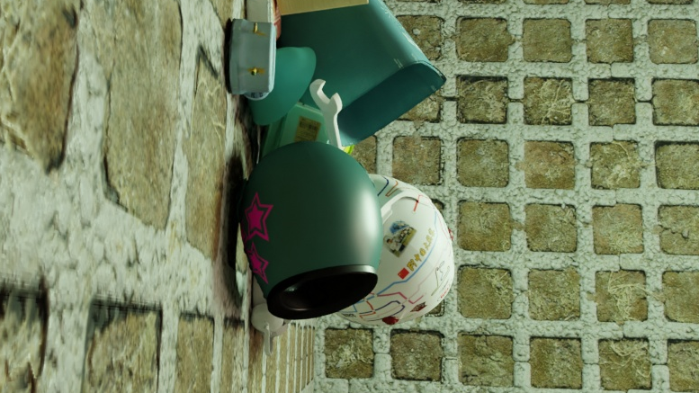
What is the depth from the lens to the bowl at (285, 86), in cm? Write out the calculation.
Opposite edges: (304, 47), (261, 126)
Actual span across the line of sight: about 11.7 cm
Span in pixels = sqrt((304 - 261)^2 + (126 - 47)^2) = 90 px
Focal length: about 830 px
Depth = focal length * actual span / span in pixels = 830 * 11.7 / 90 = 107.9 cm
